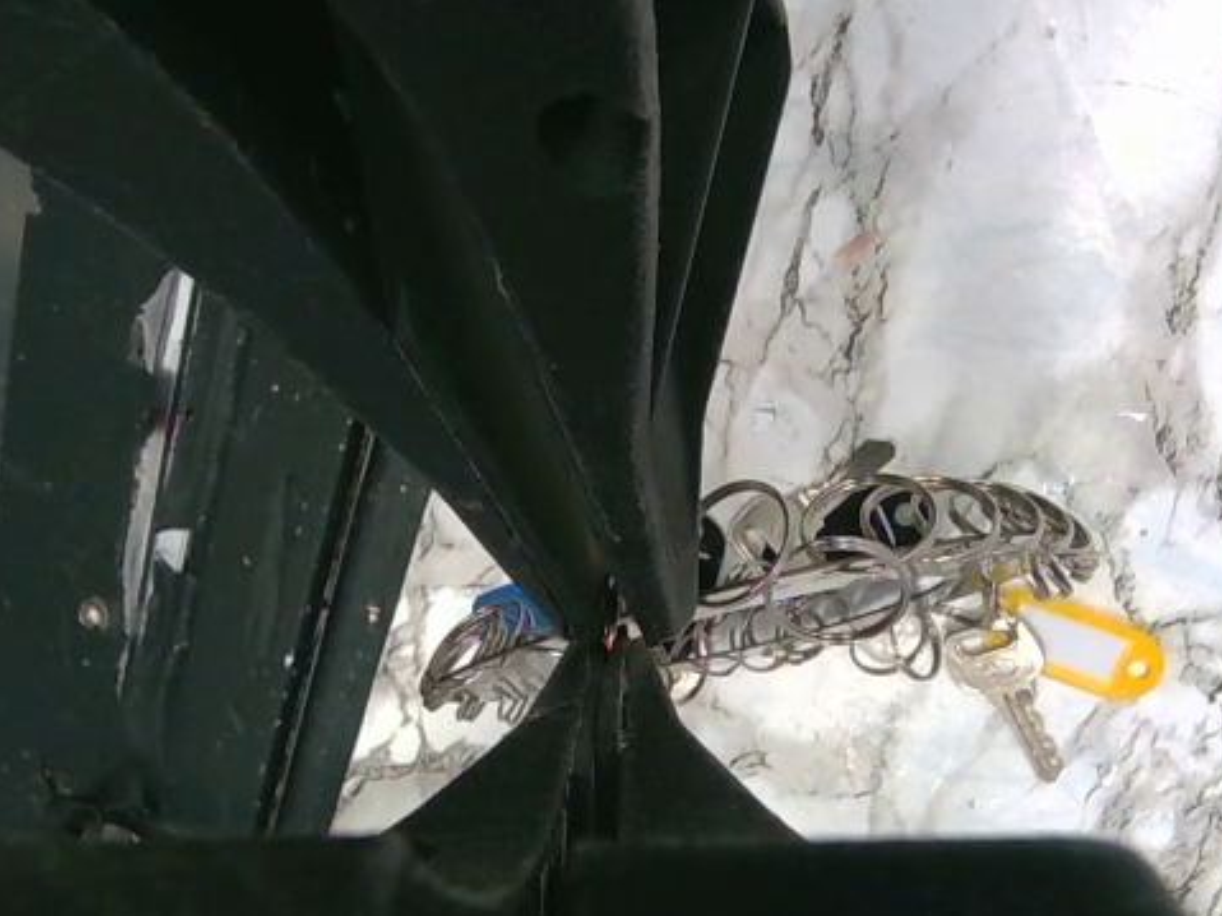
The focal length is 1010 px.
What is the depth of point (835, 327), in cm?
26.6
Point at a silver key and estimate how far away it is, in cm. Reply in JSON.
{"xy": [988, 664], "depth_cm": 27.9}
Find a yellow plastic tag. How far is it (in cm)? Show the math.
Pixel: (1095, 651)
Opposite edges: (1023, 624), (1162, 676)
Size in the image = sqrt((1162 - 1023)**2 + (676 - 624)**2) = 148 px
Actual size ~ 4.1 cm
Distance = focal length * actual size / size in the image = 1010 * 4.1 / 148 = 28.0 cm
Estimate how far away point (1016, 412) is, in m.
0.261
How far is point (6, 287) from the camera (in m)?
0.324
